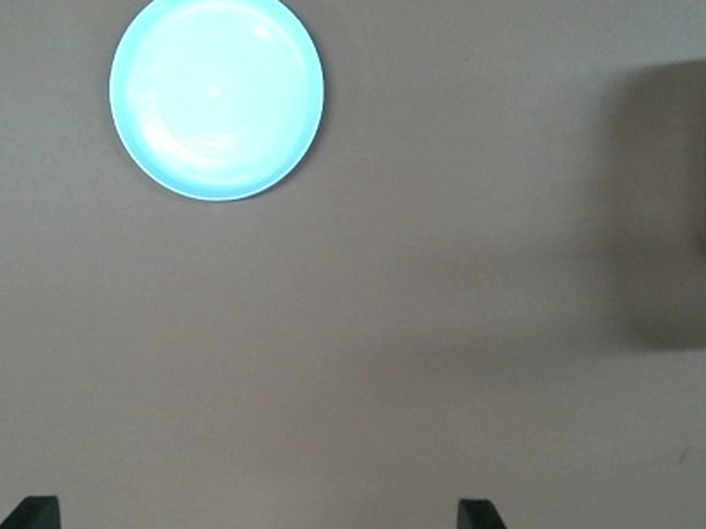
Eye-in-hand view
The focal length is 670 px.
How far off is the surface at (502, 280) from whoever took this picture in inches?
24.6 inches
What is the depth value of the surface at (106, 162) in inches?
23.4 inches
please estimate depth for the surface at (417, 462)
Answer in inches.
25.1 inches
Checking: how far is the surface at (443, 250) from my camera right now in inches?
24.3 inches
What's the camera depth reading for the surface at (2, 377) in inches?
24.0 inches
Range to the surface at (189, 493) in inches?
24.8 inches
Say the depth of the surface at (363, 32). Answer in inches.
23.4 inches
